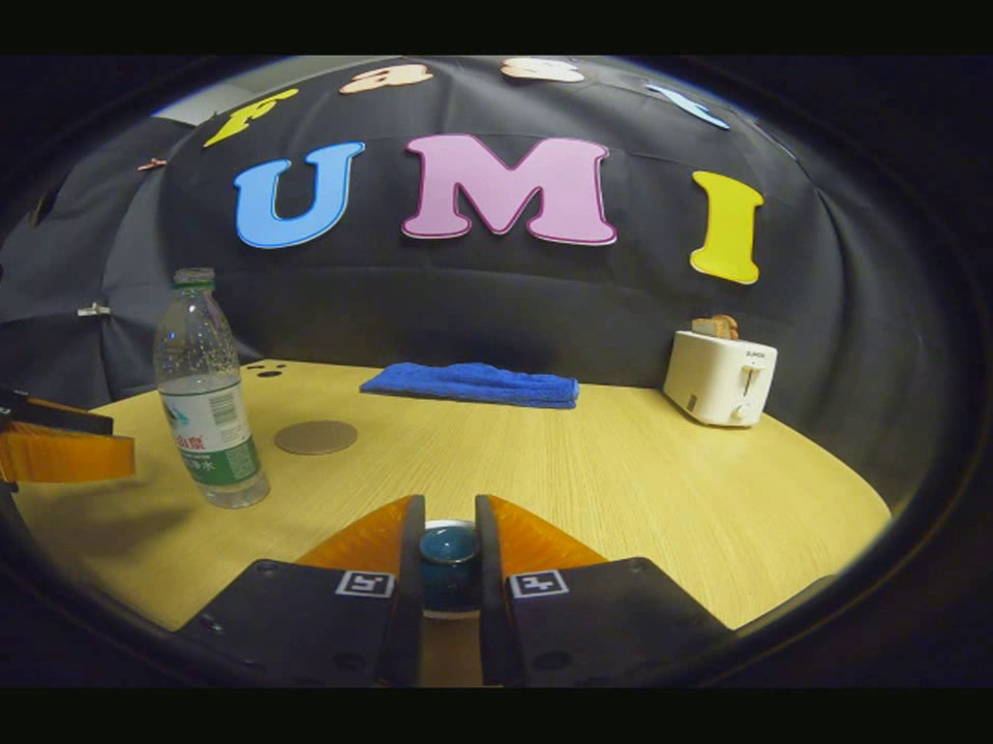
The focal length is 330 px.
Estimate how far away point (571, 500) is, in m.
0.269
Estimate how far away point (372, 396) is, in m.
0.564
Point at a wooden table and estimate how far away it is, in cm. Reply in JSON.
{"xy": [634, 486], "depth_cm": 28.1}
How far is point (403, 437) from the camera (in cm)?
40.9
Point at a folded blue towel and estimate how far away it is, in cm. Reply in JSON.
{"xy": [474, 384], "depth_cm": 58.3}
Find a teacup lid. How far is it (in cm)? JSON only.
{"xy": [449, 548], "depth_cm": 10.0}
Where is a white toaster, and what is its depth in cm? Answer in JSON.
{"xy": [720, 378], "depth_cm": 38.3}
